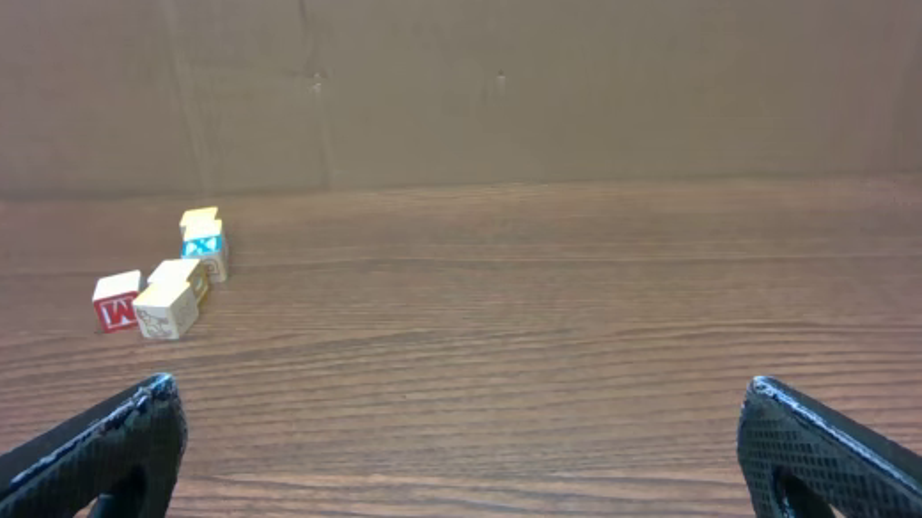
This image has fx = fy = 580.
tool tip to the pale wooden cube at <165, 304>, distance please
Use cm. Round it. The pale wooden cube at <165, 304> sits 37 centimetres from the gripper's fingertips.
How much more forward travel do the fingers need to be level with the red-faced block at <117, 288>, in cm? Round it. Ignoring sideways offset, the red-faced block at <117, 288> is ahead of the fingertips along the gripper's pointing direction by 28 centimetres.
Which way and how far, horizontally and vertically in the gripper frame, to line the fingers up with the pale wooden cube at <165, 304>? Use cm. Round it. To line the gripper up with the pale wooden cube at <165, 304> in its own frame, it should move 21 centimetres to the left and 17 centimetres down.
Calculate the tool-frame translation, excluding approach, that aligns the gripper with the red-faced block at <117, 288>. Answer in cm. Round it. In the gripper's frame, pointing the fingers straight at the red-faced block at <117, 288> calls for a shift of 25 centimetres to the left and 17 centimetres down.
